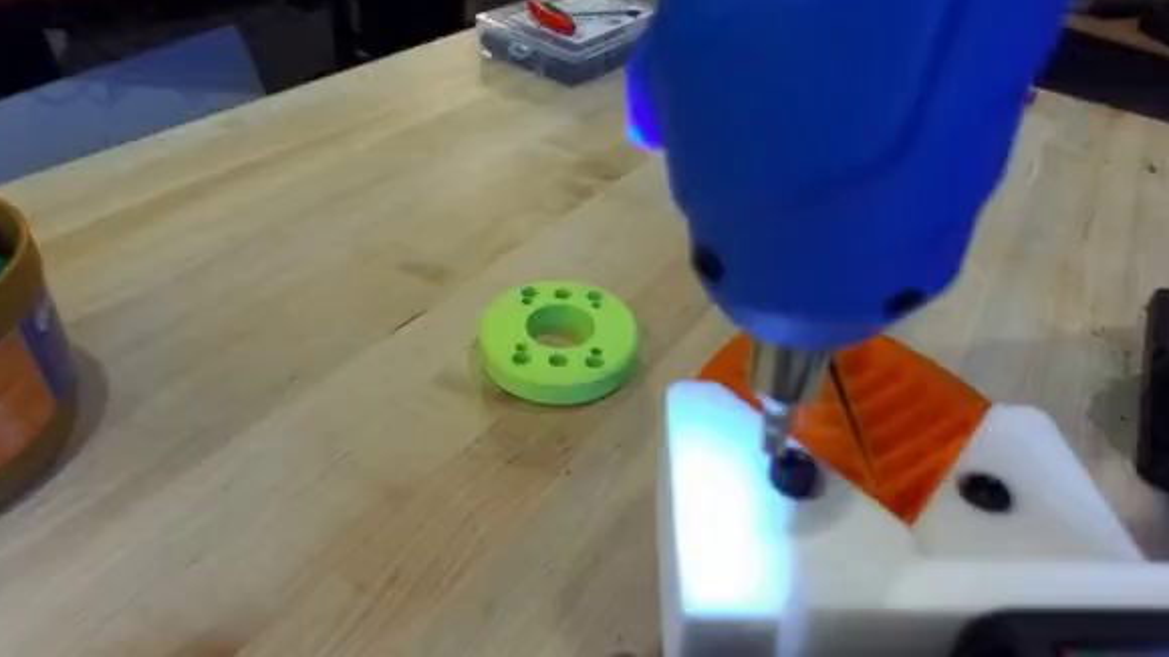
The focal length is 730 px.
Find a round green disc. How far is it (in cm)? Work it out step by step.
Pixel: (559, 325)
Opposite edges: (478, 342), (637, 342)
Span in the image = 637 - 478 = 159 px
Physical span ≈ 8.6 cm
Distance from the camera = focal length · physical span / span in the image = 730 · 8.6 / 159 = 39.5 cm
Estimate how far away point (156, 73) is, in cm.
141.3
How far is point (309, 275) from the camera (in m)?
0.454
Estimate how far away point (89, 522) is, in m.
0.309
